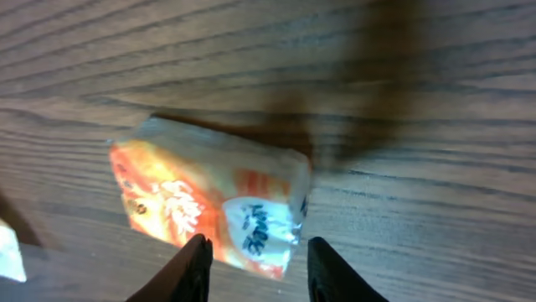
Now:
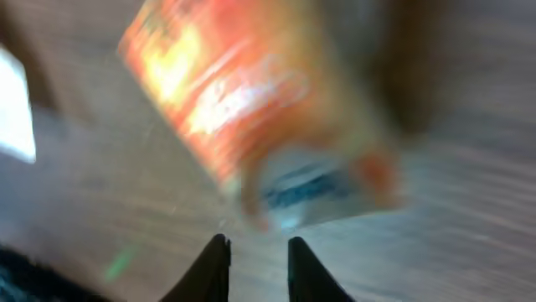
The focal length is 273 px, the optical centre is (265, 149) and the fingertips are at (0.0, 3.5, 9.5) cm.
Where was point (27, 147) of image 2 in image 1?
[19, 275]
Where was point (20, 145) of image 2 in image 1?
[14, 276]
